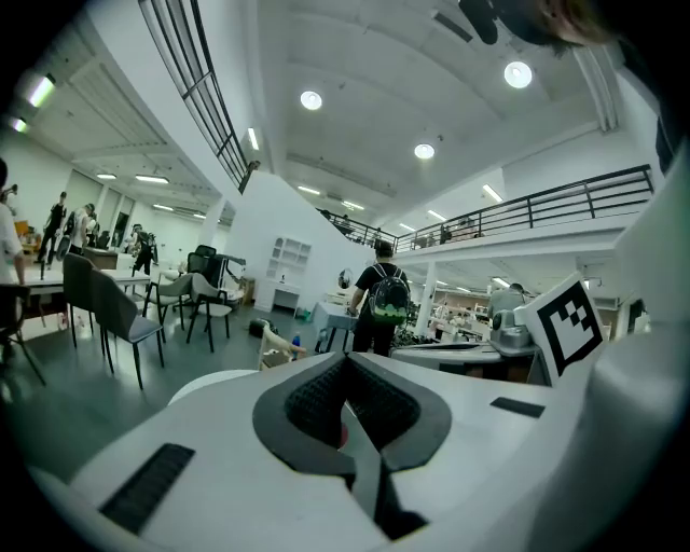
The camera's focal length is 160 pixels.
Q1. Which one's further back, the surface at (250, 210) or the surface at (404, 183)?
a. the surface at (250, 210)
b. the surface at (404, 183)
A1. b

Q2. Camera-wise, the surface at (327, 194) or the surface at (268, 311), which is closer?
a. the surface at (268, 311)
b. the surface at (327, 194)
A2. a

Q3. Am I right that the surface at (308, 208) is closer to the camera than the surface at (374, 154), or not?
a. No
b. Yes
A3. b

